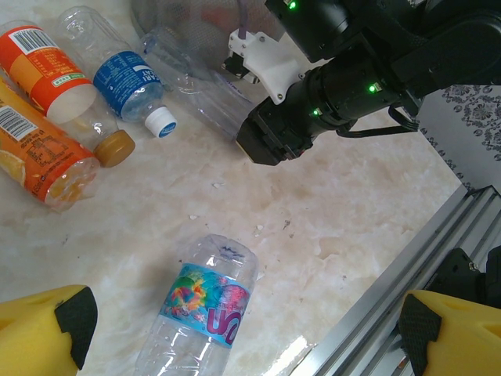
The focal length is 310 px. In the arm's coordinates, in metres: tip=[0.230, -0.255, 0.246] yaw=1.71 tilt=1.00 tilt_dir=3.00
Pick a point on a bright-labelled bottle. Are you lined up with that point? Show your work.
Bright-labelled bottle: pixel (193, 330)
Spot straight below the gripper: (155, 332)
Error right in the picture ≈ 0.026 m
Error up in the picture ≈ 0.001 m
Picture right, in the arm's axes = (cos(yaw), sin(yaw)) = (cos(1.71), sin(1.71)) = (-0.139, 0.990)
Picture up, in the arm's axes = (-sin(yaw), cos(yaw)) = (-0.990, -0.139)
Move = error right * picture right + error up * picture up = 0.026 * (-0.139, 0.990) + 0.001 * (-0.990, -0.139) = (-0.005, 0.026) m
Goal = tip + move = (0.230, -0.255) + (-0.005, 0.026) = (0.225, -0.229) m
Length of the move = sqrt((-0.005)^2 + 0.026^2) = 0.026 m
Lined up (within 0.02 m)? 0.026 >= 0.02, so no
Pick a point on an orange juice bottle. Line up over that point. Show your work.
Orange juice bottle: pixel (49, 164)
Spot straight below the gripper: (155, 332)
Error right in the picture ≈ -0.105 m
Error up in the picture ≈ 0.123 m
Picture right, in the arm's axes = (cos(yaw), sin(yaw)) = (cos(1.71), sin(1.71)) = (-0.139, 0.990)
Picture up, in the arm's axes = (-sin(yaw), cos(yaw)) = (-0.990, -0.139)
Move = error right * picture right + error up * picture up = -0.105 * (-0.139, 0.990) + 0.123 * (-0.990, -0.139) = (-0.107, -0.121) m
Goal = tip + move = (0.230, -0.255) + (-0.107, -0.121) = (0.123, -0.376) m
Length of the move = sqrt((-0.107)^2 + (-0.121)^2) = 0.162 m
Lined up before moving (within 0.02 m)? 0.162 >= 0.02, so no
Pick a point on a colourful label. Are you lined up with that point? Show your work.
Colourful label: pixel (204, 299)
Spot straight below the gripper: (155, 332)
Error right in the picture ≈ 0.033 m
Error up in the picture ≈ 0.024 m
Picture right, in the arm's axes = (cos(yaw), sin(yaw)) = (cos(1.71), sin(1.71)) = (-0.139, 0.990)
Picture up, in the arm's axes = (-sin(yaw), cos(yaw)) = (-0.990, -0.139)
Move = error right * picture right + error up * picture up = 0.033 * (-0.139, 0.990) + 0.024 * (-0.990, -0.139) = (-0.028, 0.029) m
Goal = tip + move = (0.230, -0.255) + (-0.028, 0.029) = (0.202, -0.226) m
Length of the move = sqrt((-0.028)^2 + 0.029^2) = 0.040 m
Lined up (within 0.02 m)? 0.040 >= 0.02, so no
